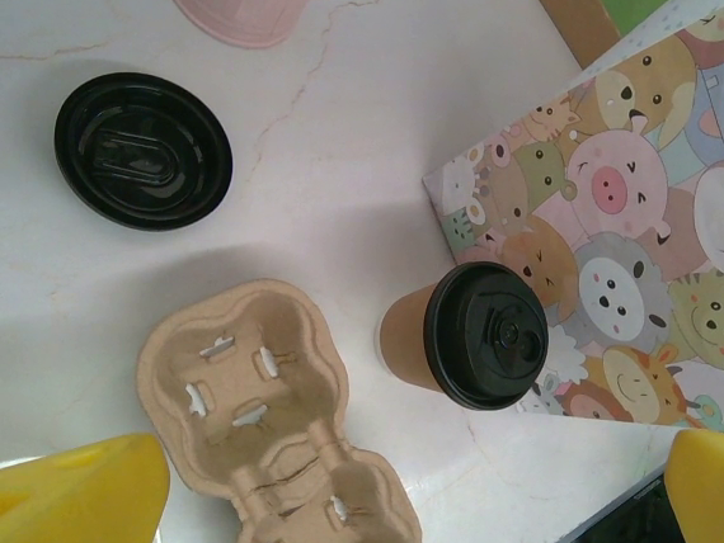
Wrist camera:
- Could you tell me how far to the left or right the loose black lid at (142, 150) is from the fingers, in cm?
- For the loose black lid at (142, 150): 15.6 cm left.
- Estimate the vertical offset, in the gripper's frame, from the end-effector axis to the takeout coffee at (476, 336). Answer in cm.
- The up/down offset of the takeout coffee at (476, 336) from the tool axis, in the gripper frame, is 8.0 cm down.
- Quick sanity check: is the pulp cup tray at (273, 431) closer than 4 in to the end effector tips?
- no
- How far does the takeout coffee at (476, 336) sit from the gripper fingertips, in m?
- approx 0.187 m
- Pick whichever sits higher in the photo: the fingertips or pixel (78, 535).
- In the photo, the fingertips appear higher than pixel (78, 535).
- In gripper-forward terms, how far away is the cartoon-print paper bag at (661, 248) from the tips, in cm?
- The cartoon-print paper bag at (661, 248): 17.6 cm.
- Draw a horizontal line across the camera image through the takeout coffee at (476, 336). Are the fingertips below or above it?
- The fingertips appear below the takeout coffee at (476, 336) in the camera image.
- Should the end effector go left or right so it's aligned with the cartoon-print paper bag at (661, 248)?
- Pretty sure it's right.
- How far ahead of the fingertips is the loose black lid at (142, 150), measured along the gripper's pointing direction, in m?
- Something like 0.219 m.
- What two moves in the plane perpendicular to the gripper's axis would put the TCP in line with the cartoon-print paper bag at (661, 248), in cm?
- To line the gripper up with the cartoon-print paper bag at (661, 248) in its own frame, it should move 13.3 cm right and 3.1 cm down.
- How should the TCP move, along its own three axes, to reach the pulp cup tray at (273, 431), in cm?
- In the end effector's own frame, reaching the pulp cup tray at (273, 431) takes a move of 7.9 cm left, 13.3 cm down and 14.7 cm forward.
